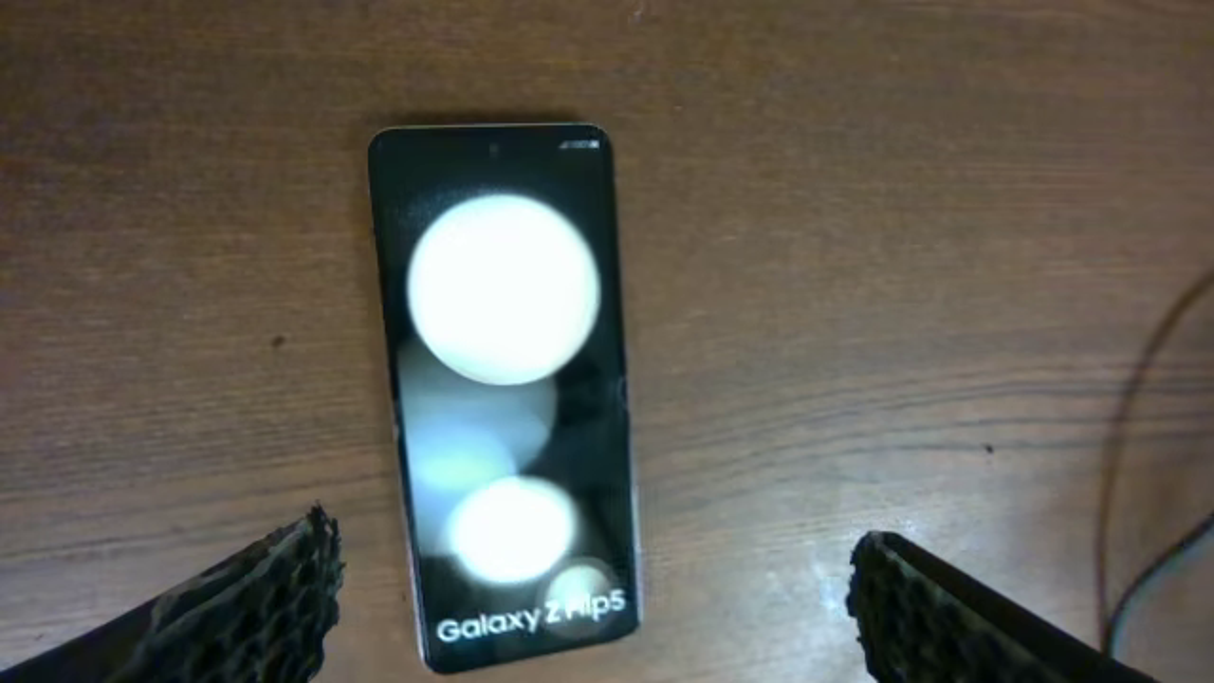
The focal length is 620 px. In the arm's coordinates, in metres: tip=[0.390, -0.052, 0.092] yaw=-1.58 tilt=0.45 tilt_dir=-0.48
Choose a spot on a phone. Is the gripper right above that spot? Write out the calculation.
Phone: pixel (490, 192)
Spot straight below the gripper: (538, 433)
Gap right in the image ≈ -0.015 m
Gap up in the image ≈ 0.072 m
Image right, in the arm's axes = (cos(yaw), sin(yaw)) = (cos(-1.58), sin(-1.58)) = (-0.009, -1.000)
Image up, in the arm's axes = (-sin(yaw), cos(yaw)) = (1.000, -0.009)
Move = gap right × image right + gap up × image up = -0.015 × (-0.009, -1.000) + 0.072 × (1.000, -0.009) = (0.072, 0.014) m
Target = tip + move = (0.390, -0.052) + (0.072, 0.014) = (0.462, -0.038) m
Distance to move = √(0.072² + 0.014²) = 0.073 m
Lined up (within 0.02 m)? 0.073 ≥ 0.02, so no
